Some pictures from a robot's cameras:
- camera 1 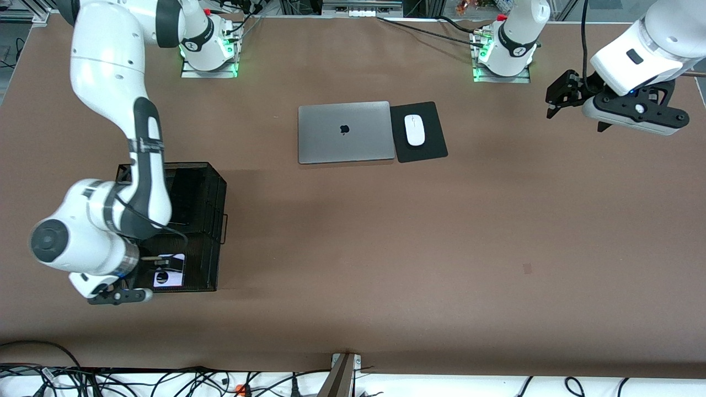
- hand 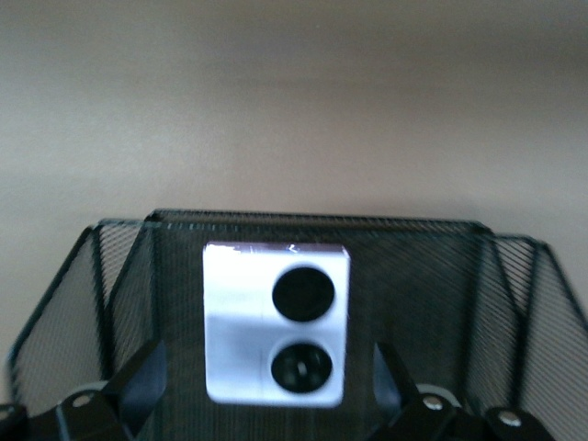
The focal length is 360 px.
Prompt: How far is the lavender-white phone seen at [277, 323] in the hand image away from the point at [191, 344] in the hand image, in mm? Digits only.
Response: 81

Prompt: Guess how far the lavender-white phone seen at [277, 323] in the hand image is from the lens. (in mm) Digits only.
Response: 237

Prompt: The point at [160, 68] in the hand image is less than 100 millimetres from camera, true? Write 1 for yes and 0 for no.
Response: 0

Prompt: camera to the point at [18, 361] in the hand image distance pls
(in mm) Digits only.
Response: 142

